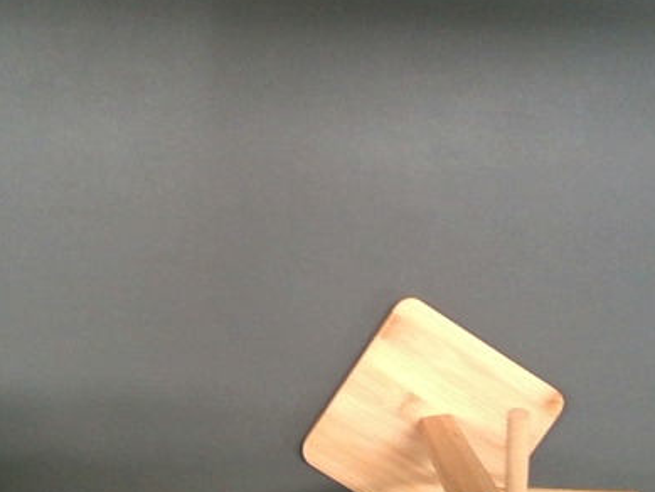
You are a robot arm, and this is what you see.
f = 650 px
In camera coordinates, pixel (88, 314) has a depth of 528 millimeters.
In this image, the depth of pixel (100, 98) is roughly 524 millimeters.
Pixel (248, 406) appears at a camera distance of 535 millimeters.
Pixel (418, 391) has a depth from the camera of 526 millimeters.
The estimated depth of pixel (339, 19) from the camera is 529 millimeters.
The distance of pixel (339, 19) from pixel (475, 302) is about 252 millimeters.
